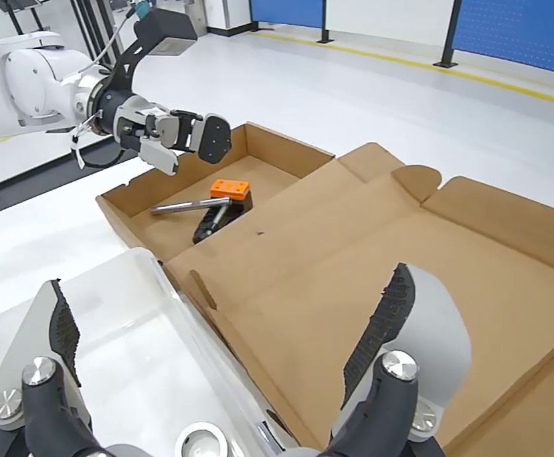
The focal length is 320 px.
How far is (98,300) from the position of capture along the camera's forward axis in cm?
34.7

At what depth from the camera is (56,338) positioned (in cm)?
7.8

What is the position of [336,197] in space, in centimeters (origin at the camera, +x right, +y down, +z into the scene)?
(7.5, -3.9, 46.8)

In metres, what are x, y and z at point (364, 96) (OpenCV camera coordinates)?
(0.607, -0.952, 2.554)

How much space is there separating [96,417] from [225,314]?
6.77 inches

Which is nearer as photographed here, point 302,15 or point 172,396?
point 172,396

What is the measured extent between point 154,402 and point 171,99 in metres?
3.146

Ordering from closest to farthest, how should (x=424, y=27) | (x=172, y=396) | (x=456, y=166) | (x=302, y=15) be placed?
1. (x=172, y=396)
2. (x=456, y=166)
3. (x=424, y=27)
4. (x=302, y=15)

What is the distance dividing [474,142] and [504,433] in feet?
6.512

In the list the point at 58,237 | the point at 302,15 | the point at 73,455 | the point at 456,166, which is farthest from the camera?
the point at 302,15

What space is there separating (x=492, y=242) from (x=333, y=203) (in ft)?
0.616

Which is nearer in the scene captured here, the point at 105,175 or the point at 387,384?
the point at 387,384

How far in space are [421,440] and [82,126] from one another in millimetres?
444

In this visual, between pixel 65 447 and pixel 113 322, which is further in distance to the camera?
pixel 113 322

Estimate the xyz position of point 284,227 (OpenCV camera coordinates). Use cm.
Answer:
(0.4, 0.3, 42.2)

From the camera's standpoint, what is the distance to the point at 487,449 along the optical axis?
27.5cm

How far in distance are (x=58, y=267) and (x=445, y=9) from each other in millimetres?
3078

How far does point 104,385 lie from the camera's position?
32.0cm

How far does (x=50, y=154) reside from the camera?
2.447m

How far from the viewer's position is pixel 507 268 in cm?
35.9

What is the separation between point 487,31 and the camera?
242.7 centimetres

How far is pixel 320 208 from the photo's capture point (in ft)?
1.475

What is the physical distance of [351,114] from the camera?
7.731 feet
